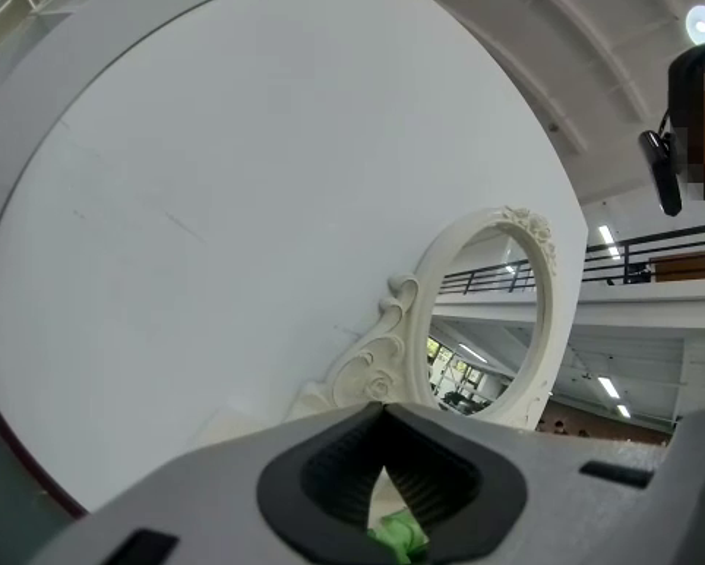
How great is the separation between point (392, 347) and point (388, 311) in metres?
0.076

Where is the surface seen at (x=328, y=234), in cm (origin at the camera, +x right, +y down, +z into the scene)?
(-5.1, -9.9, 45.8)

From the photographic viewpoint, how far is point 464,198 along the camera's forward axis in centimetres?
55.6

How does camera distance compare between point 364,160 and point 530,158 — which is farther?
point 530,158

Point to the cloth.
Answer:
(405, 542)

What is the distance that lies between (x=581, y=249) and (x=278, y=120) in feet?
4.306

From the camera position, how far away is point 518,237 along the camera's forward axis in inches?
22.82

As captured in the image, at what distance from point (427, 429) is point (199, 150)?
0.612 meters

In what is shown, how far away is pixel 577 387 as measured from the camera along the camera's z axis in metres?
3.454

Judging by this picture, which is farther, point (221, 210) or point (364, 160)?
point (364, 160)

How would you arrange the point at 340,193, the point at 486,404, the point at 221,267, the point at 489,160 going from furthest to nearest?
the point at 489,160, the point at 486,404, the point at 340,193, the point at 221,267

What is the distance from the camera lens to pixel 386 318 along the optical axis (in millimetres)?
446

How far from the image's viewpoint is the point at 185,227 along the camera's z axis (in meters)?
0.393

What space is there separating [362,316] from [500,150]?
0.770m

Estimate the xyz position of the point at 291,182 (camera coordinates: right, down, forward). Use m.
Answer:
(-0.131, -0.212, 0.449)

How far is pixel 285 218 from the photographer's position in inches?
17.34

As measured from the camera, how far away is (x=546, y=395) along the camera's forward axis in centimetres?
52.9

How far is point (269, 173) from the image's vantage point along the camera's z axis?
0.440m
